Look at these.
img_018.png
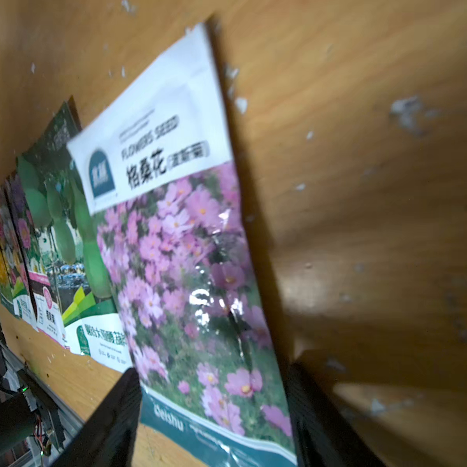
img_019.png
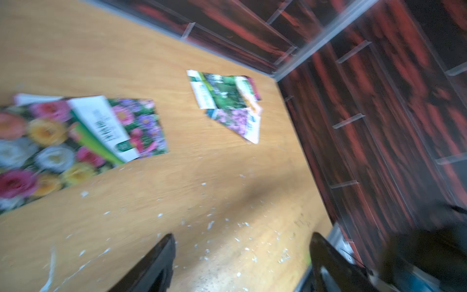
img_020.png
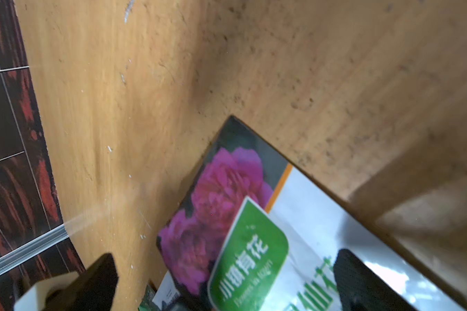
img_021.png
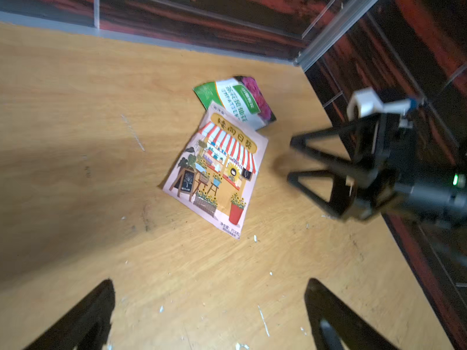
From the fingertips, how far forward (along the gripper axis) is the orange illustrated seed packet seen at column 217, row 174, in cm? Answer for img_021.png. 18.3
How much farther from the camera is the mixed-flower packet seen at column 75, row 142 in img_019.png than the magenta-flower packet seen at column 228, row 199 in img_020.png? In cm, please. 10.5
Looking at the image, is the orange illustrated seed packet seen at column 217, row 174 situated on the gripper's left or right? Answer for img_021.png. right
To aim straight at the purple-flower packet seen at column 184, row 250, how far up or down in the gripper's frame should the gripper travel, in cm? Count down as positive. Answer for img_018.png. -3.4
